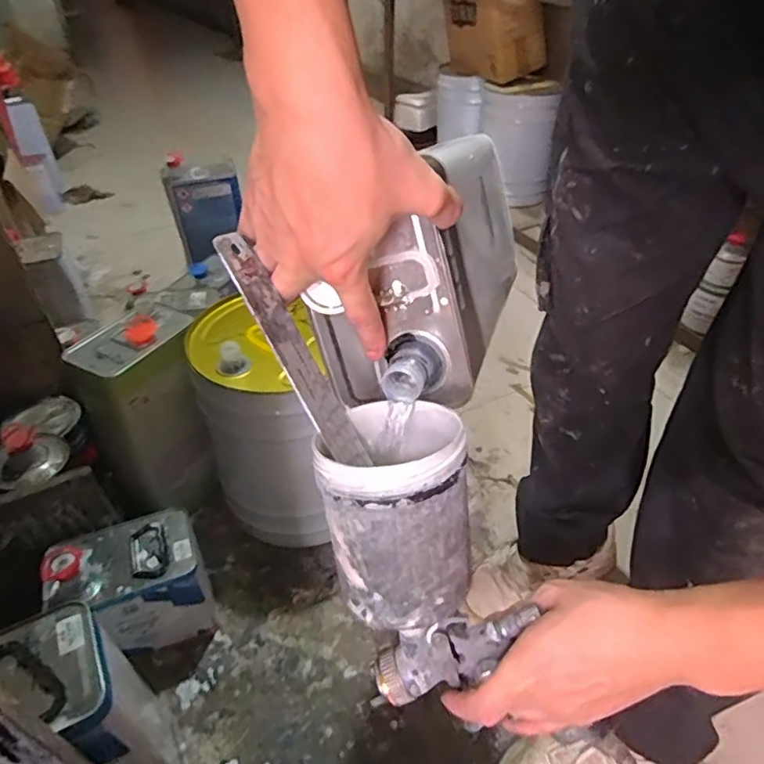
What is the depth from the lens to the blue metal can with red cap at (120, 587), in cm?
74.5
